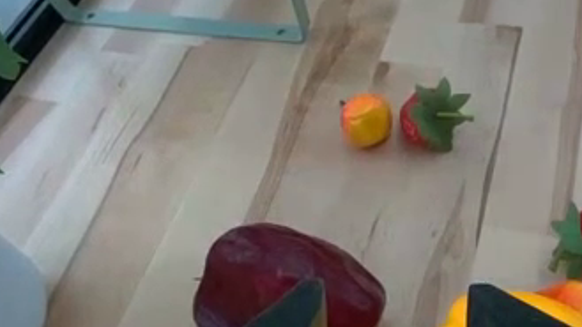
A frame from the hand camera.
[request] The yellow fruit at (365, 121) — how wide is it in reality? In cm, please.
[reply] I'd put it at 2.8 cm.
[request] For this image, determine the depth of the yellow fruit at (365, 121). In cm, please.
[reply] I'd say 32.6 cm.
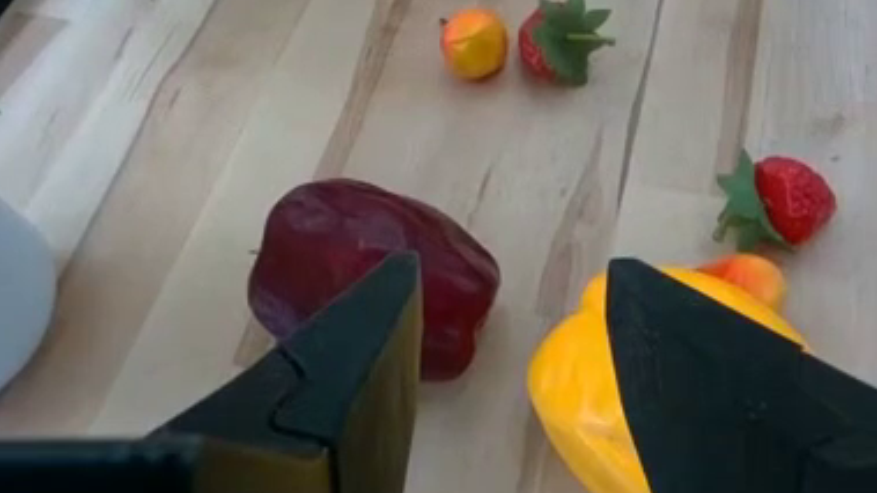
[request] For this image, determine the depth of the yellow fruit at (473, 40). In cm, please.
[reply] I'd say 32.6 cm.
